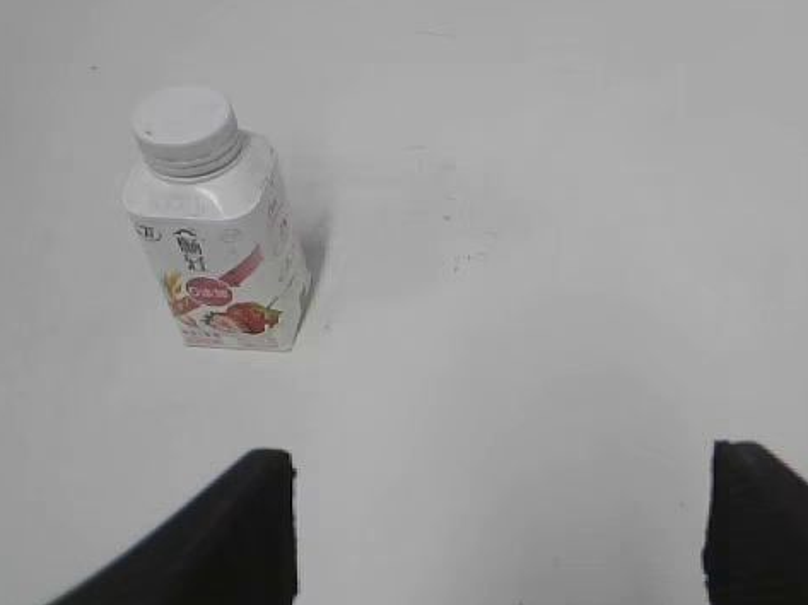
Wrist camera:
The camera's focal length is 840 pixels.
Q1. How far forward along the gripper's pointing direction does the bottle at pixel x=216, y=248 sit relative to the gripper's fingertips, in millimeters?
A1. It's 243mm.

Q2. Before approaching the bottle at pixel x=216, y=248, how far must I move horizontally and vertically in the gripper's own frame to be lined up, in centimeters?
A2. Shift 11.9cm left and 4.2cm down.

